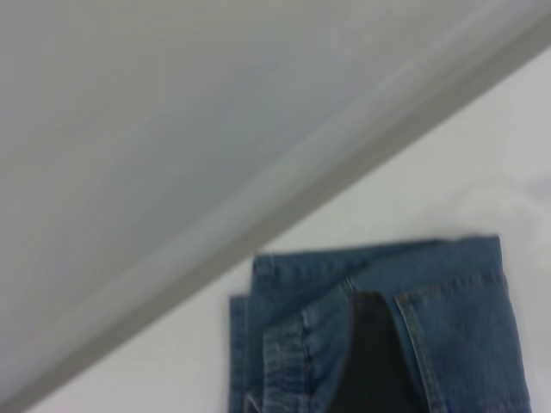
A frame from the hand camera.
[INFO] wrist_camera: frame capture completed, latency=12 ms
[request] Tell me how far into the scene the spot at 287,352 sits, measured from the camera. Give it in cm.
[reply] About 52.7 centimetres.
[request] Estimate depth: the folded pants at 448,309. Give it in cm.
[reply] About 51.0 centimetres.
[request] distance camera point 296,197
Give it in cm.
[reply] About 59.9 centimetres.
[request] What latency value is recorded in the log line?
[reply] The recorded latency is 12 ms.
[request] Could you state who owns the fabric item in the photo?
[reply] The photo does not show who owns the fabric item, so I cannot tell.
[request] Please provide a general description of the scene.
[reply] A piece of blue, denim-like fabric with visible stitching lies on a white surface, partly covered by a blurry dark shape at the bottom of the view. A large, smooth grey object with a straight slanted edge fills the upper left. The photo as a whole is somewhat out of focus.
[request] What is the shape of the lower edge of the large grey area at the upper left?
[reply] A straight diagonal line.
